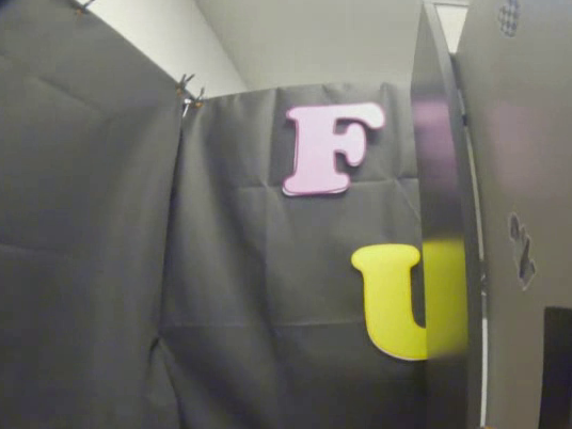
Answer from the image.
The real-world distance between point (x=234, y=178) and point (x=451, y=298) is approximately 76.8 cm.
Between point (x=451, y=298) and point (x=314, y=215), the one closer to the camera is point (x=451, y=298).
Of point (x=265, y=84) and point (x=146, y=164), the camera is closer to point (x=146, y=164).
